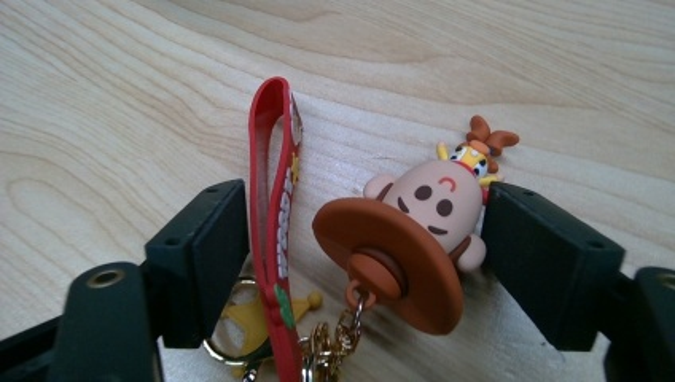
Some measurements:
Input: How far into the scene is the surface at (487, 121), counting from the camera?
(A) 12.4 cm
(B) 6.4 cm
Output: A
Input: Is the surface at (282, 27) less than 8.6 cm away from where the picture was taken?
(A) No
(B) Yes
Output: A
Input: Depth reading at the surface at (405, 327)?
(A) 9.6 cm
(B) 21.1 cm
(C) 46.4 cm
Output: A
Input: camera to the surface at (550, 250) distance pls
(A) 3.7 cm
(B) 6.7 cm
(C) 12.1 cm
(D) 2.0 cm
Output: B
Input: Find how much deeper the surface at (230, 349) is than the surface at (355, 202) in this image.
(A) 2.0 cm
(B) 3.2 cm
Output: A
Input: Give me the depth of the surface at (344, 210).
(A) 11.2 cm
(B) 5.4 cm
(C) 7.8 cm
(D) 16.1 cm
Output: C
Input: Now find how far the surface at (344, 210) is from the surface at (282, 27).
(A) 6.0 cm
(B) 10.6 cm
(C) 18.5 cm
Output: B
